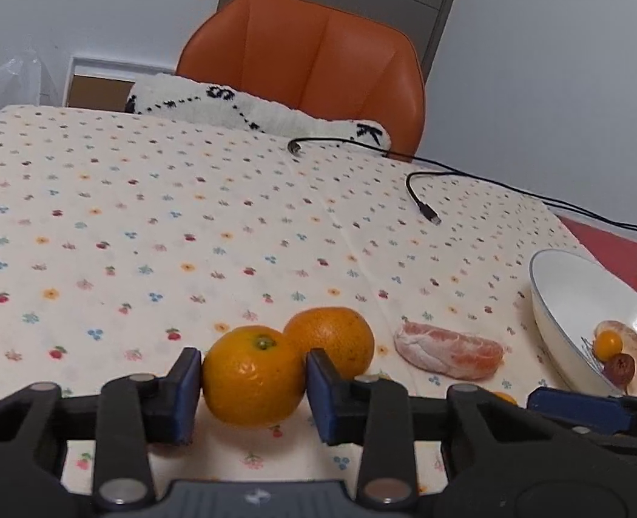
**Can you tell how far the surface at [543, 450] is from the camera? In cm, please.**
In camera coordinates, the surface at [543, 450] has a depth of 6.8 centimetres.

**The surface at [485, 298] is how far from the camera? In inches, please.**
The camera sees the surface at [485, 298] at a depth of 13.3 inches.

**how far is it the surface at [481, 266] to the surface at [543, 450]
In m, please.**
The estimated distance from the surface at [543, 450] to the surface at [481, 266] is 0.330 metres.

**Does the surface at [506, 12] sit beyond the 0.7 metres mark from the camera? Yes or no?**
Yes

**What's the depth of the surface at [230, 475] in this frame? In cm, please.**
In this image, the depth of the surface at [230, 475] is roughly 15.8 centimetres.

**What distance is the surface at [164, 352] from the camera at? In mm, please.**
The range from the camera to the surface at [164, 352] is 198 millimetres.

